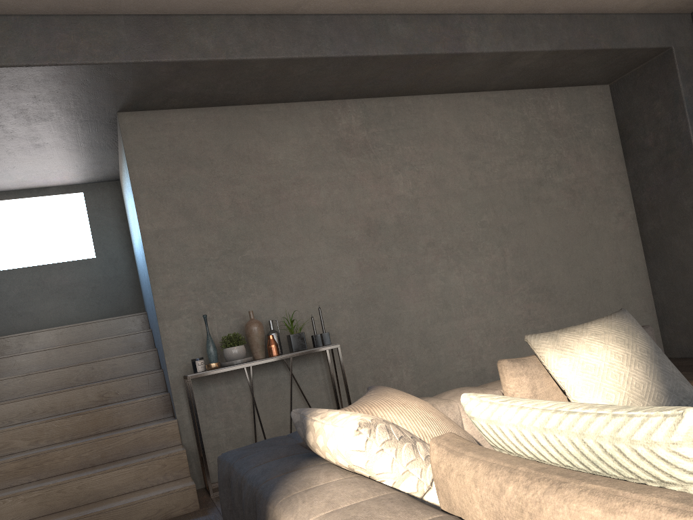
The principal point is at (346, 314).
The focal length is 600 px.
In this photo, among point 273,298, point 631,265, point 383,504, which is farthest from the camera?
point 631,265

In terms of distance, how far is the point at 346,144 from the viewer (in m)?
4.88

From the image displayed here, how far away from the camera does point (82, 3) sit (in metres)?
3.44

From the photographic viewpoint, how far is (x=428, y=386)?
4950 mm

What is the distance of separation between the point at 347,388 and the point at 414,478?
2975 millimetres

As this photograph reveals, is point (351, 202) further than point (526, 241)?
No

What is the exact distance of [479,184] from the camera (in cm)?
528

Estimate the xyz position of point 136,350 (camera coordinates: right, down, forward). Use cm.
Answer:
(-184, 31, 522)

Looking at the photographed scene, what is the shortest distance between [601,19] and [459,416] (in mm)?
4227

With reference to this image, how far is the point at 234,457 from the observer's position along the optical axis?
2.05 m

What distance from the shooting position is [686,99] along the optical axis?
5.21 meters

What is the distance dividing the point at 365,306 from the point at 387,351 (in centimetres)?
41

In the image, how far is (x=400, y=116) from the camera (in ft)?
16.6

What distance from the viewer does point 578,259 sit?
5.59m

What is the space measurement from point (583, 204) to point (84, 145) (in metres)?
4.44

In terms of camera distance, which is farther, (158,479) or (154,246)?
(154,246)

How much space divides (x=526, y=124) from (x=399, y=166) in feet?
4.62

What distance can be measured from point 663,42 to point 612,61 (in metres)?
0.42

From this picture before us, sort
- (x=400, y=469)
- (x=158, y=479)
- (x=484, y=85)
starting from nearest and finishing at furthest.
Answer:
1. (x=400, y=469)
2. (x=158, y=479)
3. (x=484, y=85)

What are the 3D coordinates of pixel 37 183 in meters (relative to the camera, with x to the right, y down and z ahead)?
(-2.81, -1.20, 5.44)

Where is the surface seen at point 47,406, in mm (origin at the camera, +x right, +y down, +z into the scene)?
(-2225, 683, 4451)

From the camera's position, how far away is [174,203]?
437cm
